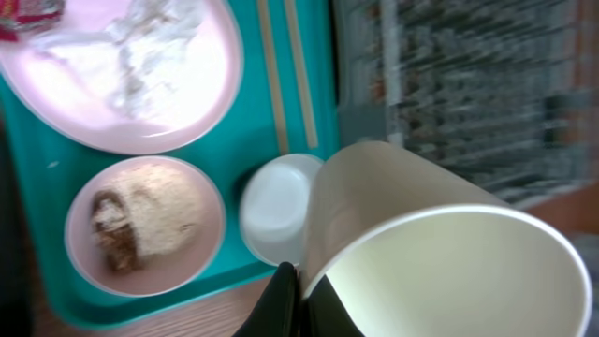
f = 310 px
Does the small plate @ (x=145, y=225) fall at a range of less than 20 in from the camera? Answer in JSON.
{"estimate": true}
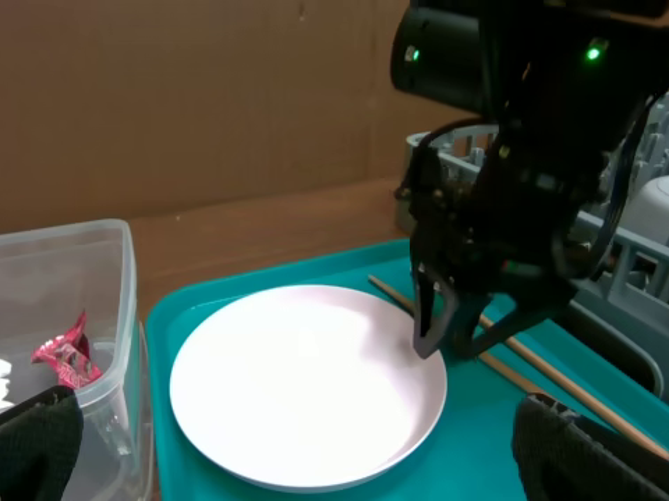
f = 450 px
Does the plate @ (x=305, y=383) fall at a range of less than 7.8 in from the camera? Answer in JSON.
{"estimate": false}
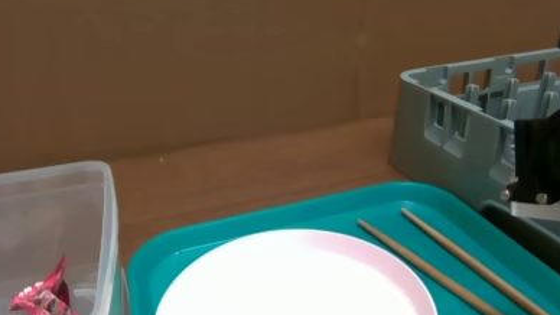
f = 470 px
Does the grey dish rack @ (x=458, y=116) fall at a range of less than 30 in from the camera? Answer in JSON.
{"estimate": true}
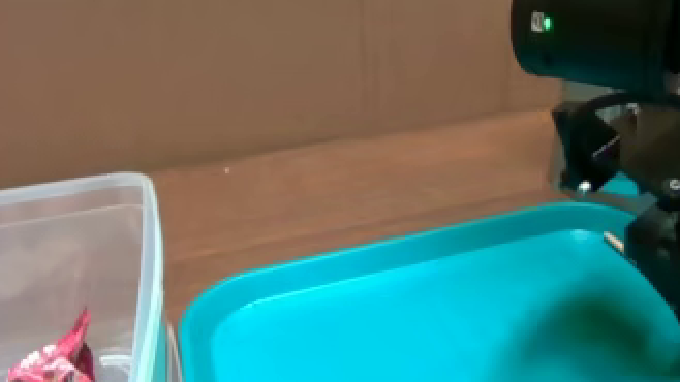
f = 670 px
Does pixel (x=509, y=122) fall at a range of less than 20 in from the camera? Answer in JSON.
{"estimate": false}
